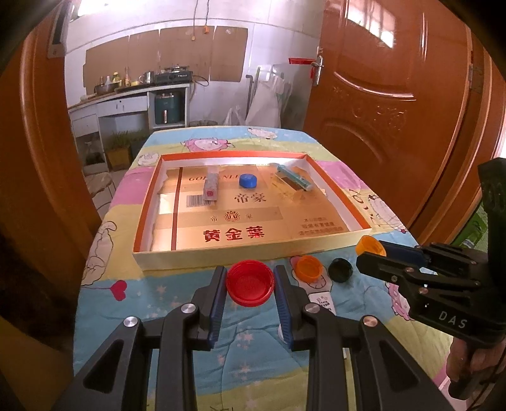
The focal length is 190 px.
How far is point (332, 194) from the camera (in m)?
0.32
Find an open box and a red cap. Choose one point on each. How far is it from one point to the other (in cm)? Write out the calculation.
Open box: pixel (253, 250), depth ~ 19.9 cm
Red cap: pixel (250, 282), depth ~ 11.9 cm
Difference in the image plane ~ 0.9 cm
Depth difference = 19.9 - 11.9 = 8.0 cm
Total distance = sqrt(difference in the image plane**2 + depth difference**2) = sqrt(0.9**2 + 8.0**2) = 8.1 cm
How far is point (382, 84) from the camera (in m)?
0.47
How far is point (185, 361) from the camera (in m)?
0.05
